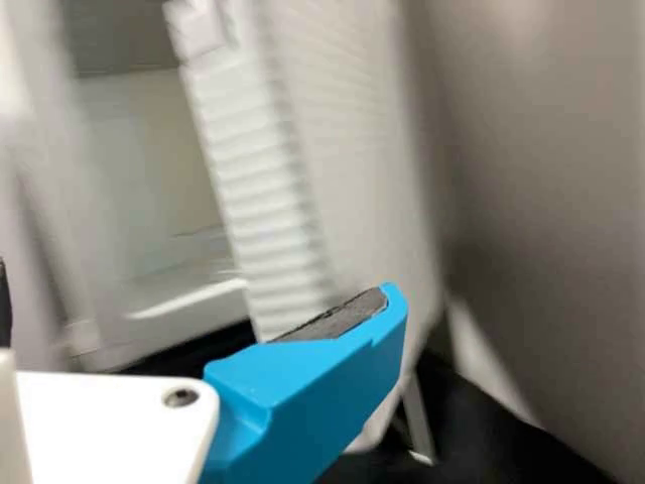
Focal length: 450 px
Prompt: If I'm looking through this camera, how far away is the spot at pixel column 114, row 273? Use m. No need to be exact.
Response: 0.37 metres

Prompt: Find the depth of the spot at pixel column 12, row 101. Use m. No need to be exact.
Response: 0.33 metres

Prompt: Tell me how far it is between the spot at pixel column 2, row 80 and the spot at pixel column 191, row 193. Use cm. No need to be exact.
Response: 32 centimetres

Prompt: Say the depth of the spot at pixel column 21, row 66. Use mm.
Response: 328 millimetres

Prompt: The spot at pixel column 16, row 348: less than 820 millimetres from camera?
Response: yes

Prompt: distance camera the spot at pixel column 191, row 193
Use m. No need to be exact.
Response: 0.64 metres

